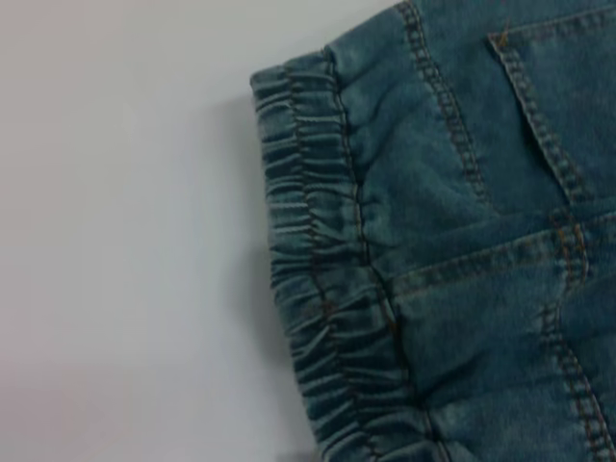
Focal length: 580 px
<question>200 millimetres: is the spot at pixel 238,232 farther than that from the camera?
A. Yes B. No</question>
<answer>A. Yes</answer>
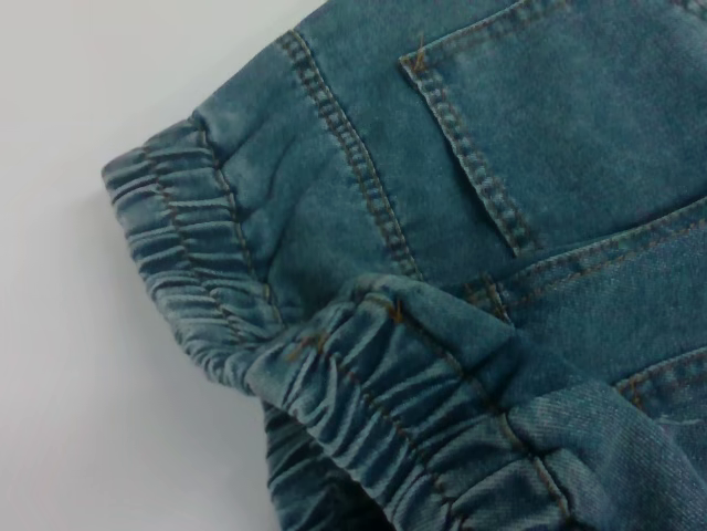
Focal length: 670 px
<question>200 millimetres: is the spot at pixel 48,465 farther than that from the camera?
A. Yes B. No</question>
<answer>A. Yes</answer>
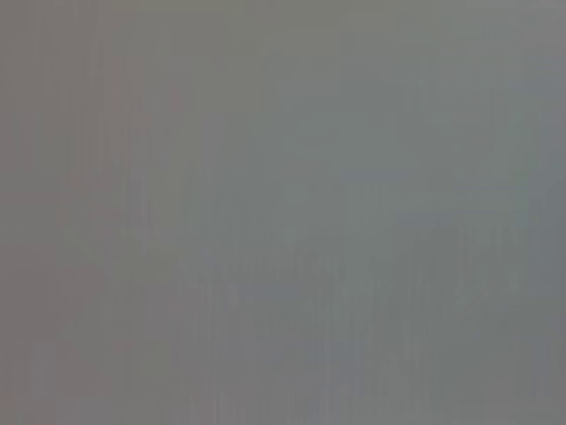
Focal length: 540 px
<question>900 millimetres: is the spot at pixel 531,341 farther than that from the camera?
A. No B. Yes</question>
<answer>A. No</answer>
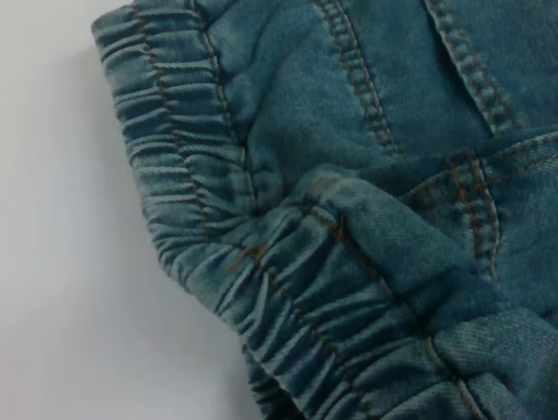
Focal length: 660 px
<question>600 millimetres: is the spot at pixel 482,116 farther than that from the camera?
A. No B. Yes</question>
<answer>A. No</answer>
